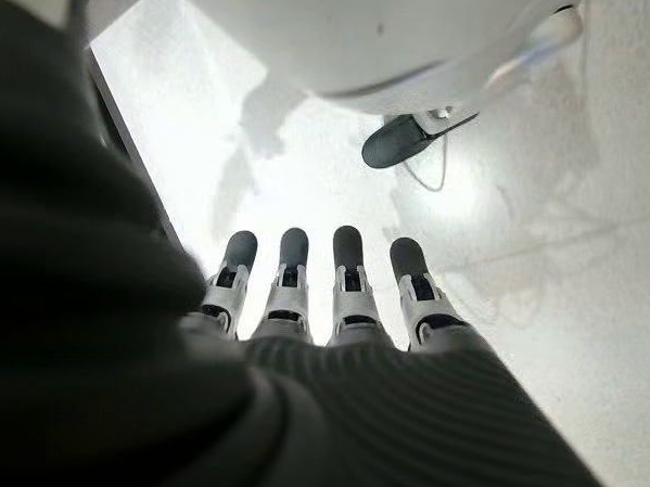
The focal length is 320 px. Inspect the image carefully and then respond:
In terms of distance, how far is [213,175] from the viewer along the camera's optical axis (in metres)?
0.623

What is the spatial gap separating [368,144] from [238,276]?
0.446m

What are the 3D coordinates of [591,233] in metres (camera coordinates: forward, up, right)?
(0.476, 0.013, 0.363)

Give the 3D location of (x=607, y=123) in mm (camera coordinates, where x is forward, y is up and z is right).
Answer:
(436, 151, 352)

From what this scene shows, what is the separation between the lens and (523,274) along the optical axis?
515mm

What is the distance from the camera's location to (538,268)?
19.98 inches

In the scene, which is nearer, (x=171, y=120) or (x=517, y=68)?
(x=517, y=68)

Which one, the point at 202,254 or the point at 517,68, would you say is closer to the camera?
the point at 517,68

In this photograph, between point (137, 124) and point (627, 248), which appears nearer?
point (627, 248)

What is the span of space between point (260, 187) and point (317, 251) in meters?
0.161

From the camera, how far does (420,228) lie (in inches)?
21.35

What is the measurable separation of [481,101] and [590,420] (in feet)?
1.706

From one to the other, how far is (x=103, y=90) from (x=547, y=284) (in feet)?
2.822

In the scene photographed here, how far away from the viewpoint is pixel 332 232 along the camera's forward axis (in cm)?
58.8

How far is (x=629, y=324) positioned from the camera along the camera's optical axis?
0.492m

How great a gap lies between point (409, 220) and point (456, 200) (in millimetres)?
74

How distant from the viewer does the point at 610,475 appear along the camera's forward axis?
0.551 metres

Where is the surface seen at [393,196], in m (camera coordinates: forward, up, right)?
(0.543, 0.076, 0.110)

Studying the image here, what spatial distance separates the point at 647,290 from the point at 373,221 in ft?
1.254

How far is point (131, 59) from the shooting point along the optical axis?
60.5 cm

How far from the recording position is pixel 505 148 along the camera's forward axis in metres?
0.479
